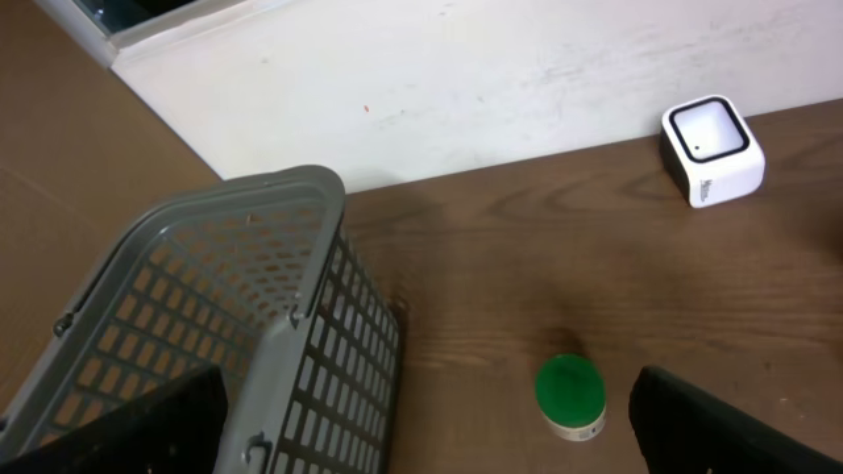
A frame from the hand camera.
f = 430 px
Operator: Figure out the distance from the fingertips to the ribbed green cap at pixel <569, 382>. [millimetres] A rough figure will do. Leave out the unit.
Robot: 365
